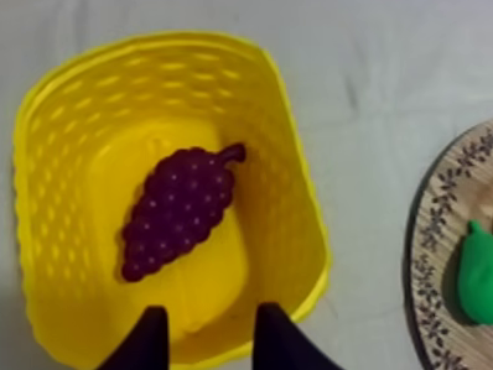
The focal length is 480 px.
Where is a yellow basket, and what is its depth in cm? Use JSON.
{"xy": [166, 92], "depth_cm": 39.5}
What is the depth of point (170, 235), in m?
0.363
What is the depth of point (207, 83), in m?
0.380
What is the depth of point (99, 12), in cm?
47.4
